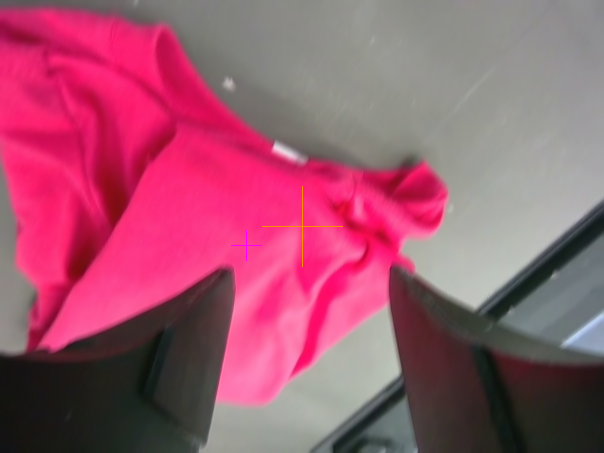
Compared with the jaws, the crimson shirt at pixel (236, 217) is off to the left.
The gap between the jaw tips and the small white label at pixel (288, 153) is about 3.5 inches.
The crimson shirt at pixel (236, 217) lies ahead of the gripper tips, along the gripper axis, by 1.6 inches.
